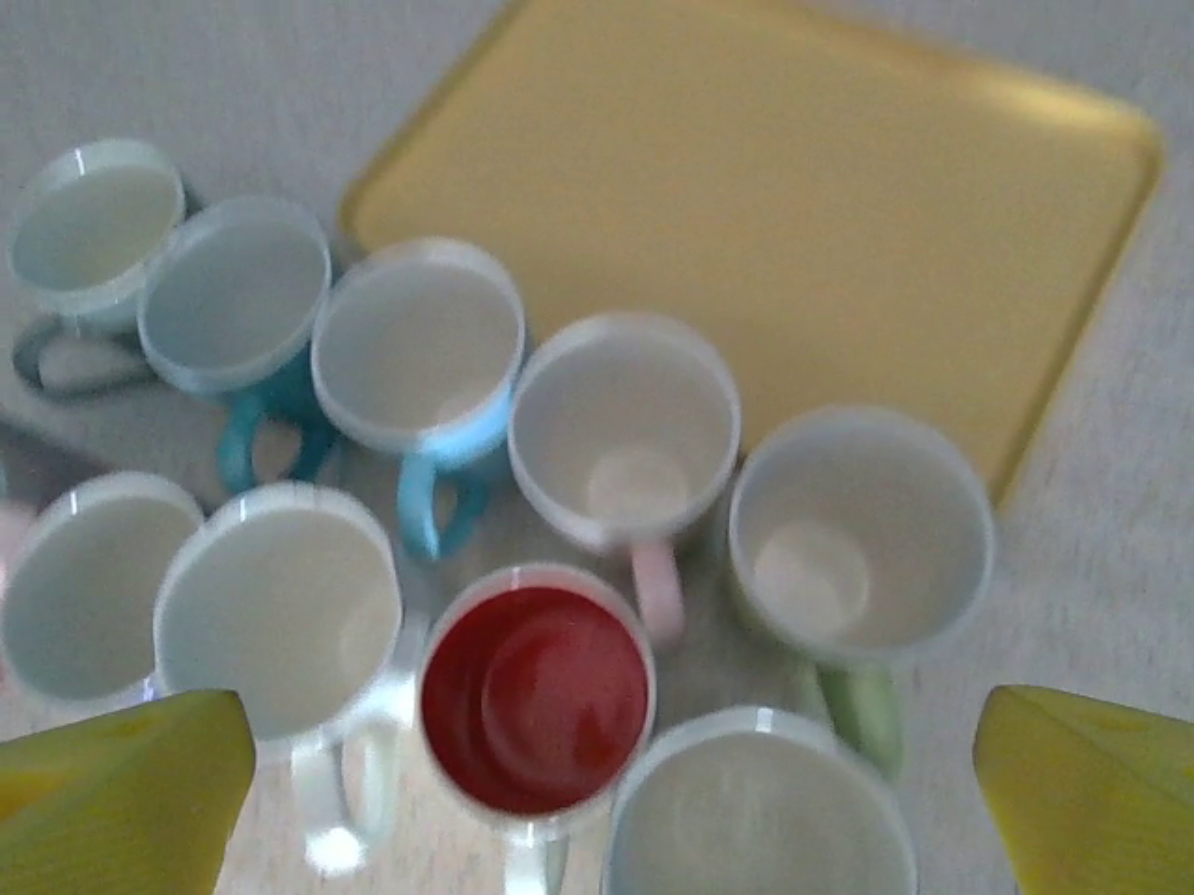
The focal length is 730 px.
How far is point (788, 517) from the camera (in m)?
0.33
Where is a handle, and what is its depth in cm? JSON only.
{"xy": [653, 560], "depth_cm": 24.9}
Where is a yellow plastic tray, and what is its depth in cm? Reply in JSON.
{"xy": [888, 219], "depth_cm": 38.4}
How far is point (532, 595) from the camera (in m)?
0.27
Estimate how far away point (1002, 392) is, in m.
0.34
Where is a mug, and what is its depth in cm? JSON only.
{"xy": [237, 288], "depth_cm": 33.1}
